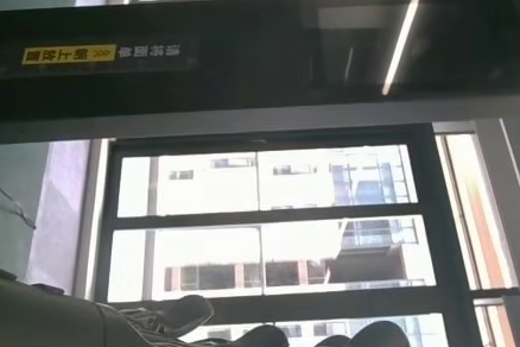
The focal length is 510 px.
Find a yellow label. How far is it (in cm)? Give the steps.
Location: (100, 52)
Edge pixels: (22, 56), (115, 52)
Size in pixels = sqrt((115 - 22)^2 + (56 - 52)^2) = 93 px
Physical size: about 8.5 cm
Depth = focal length * physical size / size in pixels = 510 * 8.5 / 93 = 46.6 cm
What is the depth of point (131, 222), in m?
2.852
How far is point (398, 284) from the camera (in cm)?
261.8
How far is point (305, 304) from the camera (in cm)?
258.5
